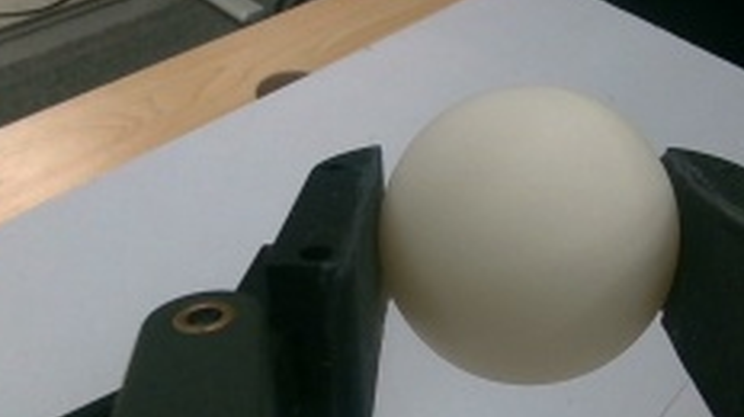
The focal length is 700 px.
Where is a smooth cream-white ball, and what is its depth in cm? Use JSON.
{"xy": [530, 232], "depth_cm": 9.6}
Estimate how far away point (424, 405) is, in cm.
30.1
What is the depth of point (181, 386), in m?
0.07
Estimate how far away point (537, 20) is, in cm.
53.6
